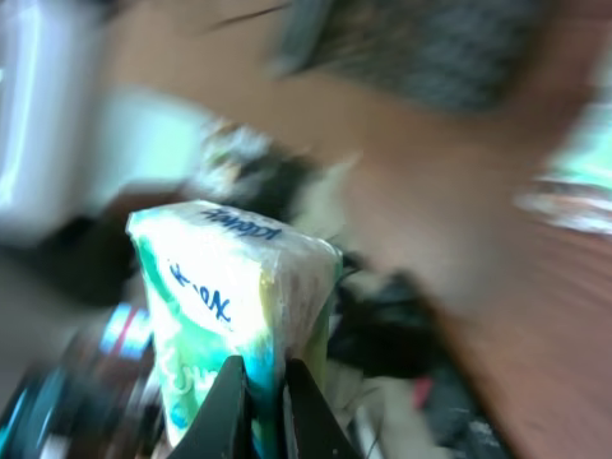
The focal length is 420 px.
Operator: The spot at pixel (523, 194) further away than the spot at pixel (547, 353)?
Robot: Yes
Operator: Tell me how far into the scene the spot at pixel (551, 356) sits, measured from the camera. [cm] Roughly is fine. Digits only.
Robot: 36
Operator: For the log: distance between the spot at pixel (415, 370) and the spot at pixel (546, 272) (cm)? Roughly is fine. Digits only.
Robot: 18
